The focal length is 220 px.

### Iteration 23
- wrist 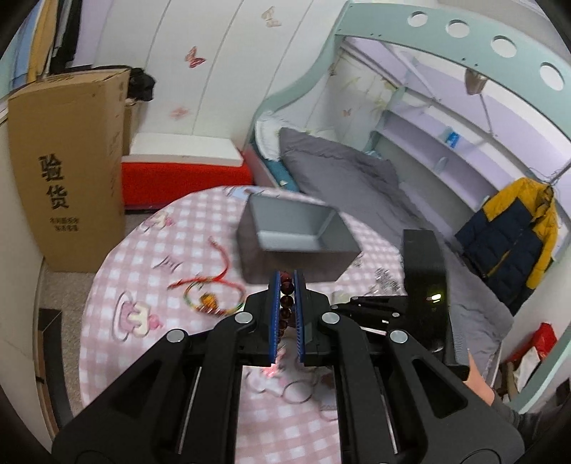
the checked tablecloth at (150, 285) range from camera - 0.193 metres
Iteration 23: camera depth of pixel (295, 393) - 0.166 metres
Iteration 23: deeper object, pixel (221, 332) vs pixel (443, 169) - pixel (443, 169)

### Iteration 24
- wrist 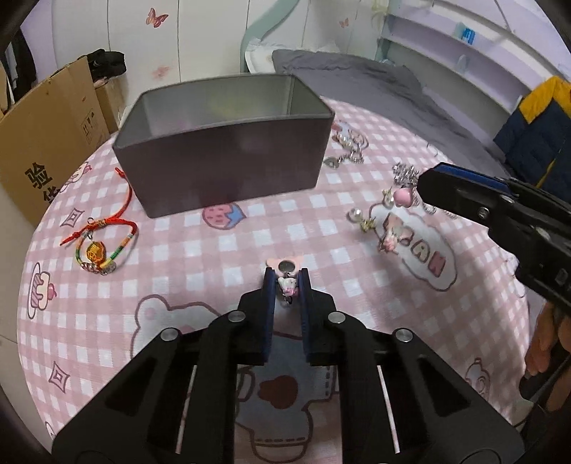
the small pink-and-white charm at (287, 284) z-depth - 0.124 metres
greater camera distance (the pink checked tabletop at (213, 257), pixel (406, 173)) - pixel (406, 173)
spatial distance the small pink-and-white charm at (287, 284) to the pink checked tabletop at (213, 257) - 0.050 metres

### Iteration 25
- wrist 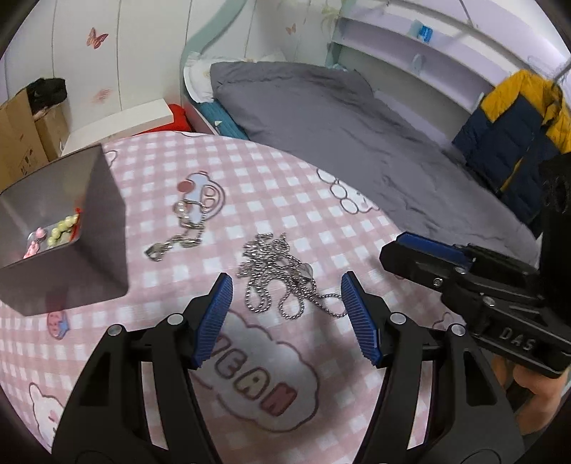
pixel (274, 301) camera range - 0.142 metres
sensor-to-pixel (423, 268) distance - 0.100 metres
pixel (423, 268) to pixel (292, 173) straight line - 0.168 metres

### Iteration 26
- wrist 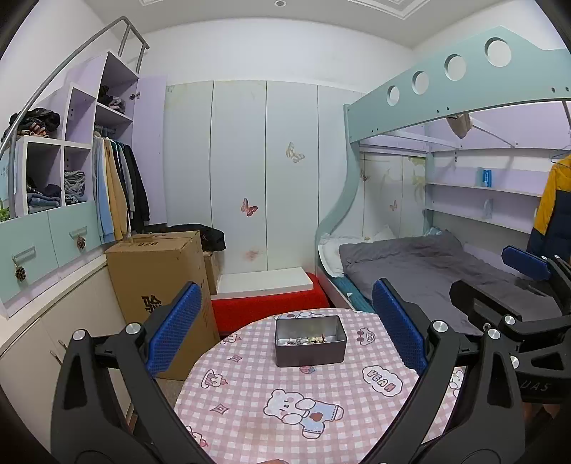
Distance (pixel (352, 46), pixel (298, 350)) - 2.210 metres
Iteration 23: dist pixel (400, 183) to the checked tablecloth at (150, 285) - 1.954 metres
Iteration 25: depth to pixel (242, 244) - 0.166 metres
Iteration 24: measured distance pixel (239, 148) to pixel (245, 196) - 0.044 metres
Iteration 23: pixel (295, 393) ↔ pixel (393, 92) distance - 2.187 metres
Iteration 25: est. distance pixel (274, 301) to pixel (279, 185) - 0.116 metres
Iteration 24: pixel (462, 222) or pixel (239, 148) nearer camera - pixel (239, 148)
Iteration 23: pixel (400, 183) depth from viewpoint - 1.737 metres
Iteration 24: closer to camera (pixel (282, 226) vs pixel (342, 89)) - pixel (282, 226)
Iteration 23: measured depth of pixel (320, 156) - 1.326 metres
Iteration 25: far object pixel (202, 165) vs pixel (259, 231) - pixel (202, 165)
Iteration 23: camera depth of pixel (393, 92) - 1.604 metres
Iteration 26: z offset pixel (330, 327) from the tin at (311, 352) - 0.094 metres
